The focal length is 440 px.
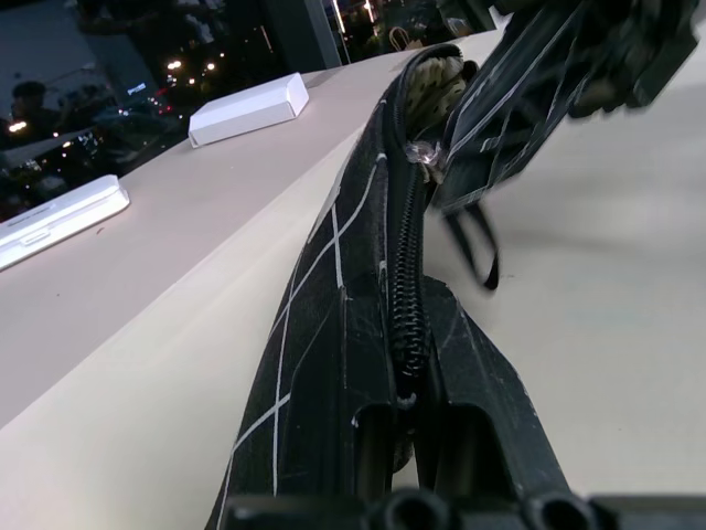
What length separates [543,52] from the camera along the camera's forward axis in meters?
0.120

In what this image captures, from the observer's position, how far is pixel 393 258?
0.081 m

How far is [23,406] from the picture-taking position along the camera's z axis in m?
0.241

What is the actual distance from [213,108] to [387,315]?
64.9 centimetres

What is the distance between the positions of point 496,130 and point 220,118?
0.582 metres

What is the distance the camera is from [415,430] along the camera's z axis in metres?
0.069

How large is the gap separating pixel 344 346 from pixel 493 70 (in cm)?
9.5

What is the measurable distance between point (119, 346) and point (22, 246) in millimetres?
309

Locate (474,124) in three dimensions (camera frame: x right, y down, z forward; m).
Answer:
(0.033, -0.039, 0.118)

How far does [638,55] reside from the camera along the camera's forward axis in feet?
0.416

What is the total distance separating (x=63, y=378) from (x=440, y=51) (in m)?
0.268

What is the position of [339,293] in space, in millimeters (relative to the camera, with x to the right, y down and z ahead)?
(-3, 5, 83)

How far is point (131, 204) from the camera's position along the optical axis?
537mm

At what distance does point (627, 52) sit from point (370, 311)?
0.388 ft

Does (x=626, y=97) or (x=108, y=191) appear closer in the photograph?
(x=626, y=97)

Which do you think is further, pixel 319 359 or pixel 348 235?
pixel 348 235

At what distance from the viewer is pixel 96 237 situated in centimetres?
47.0

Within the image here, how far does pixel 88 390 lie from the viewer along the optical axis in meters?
0.239

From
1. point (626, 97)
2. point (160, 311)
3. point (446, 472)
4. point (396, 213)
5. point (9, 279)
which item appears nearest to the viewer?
point (446, 472)

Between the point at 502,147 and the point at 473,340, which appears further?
the point at 502,147

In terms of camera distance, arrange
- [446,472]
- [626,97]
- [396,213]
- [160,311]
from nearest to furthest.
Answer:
[446,472], [396,213], [626,97], [160,311]

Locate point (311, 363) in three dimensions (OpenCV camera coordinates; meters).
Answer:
(-0.006, 0.015, 0.066)

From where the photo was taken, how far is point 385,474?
0.209 ft
